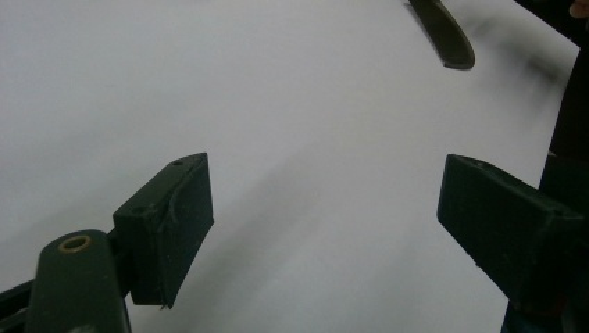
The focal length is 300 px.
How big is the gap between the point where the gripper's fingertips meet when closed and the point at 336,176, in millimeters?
77

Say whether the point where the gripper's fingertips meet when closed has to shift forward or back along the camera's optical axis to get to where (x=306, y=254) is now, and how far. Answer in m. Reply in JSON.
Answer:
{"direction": "forward", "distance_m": 0.044}

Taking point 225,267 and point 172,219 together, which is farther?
point 225,267

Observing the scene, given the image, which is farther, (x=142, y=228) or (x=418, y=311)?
(x=418, y=311)

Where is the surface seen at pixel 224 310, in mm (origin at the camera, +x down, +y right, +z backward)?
(63, -31, -131)

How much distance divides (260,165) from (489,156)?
0.20m

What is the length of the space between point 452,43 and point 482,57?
45mm

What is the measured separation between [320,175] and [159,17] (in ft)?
0.52

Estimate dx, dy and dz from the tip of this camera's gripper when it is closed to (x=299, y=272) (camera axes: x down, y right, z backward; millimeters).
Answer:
(51, -8, -38)

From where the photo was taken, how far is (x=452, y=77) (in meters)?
0.29

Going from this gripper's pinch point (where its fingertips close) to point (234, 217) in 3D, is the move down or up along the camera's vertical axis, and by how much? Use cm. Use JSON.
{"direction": "down", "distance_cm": 2.4}

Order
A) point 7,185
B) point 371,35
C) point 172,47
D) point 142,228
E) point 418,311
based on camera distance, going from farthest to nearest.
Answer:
1. point 371,35
2. point 172,47
3. point 418,311
4. point 7,185
5. point 142,228

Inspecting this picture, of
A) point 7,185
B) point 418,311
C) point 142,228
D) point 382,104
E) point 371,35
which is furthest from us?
point 371,35

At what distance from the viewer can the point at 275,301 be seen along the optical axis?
0.14m

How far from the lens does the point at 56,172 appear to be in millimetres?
137

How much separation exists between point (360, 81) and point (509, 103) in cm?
17.4

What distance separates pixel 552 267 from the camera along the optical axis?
0.223 feet

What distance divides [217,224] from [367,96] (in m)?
0.15

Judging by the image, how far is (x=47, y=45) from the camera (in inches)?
6.71

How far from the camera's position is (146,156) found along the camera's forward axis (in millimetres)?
155

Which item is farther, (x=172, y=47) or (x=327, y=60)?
(x=327, y=60)

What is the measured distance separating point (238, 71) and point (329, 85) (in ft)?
0.23

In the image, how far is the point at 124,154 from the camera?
0.15m

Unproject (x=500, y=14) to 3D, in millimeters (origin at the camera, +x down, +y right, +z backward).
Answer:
(-210, 284, -412)

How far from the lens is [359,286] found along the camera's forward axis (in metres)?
0.16

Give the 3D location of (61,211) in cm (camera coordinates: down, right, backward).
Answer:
(1.9, -10.1, -13.0)

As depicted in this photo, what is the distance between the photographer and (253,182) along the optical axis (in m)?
0.17
